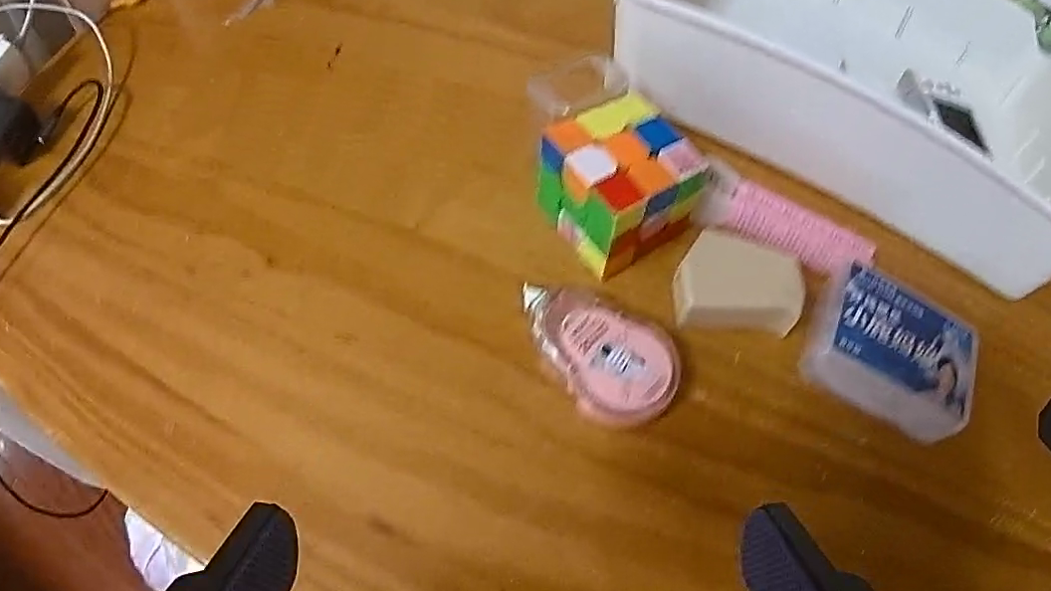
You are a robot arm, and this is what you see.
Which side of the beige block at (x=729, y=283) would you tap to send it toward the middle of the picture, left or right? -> Right.
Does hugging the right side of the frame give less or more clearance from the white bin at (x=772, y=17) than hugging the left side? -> Less.
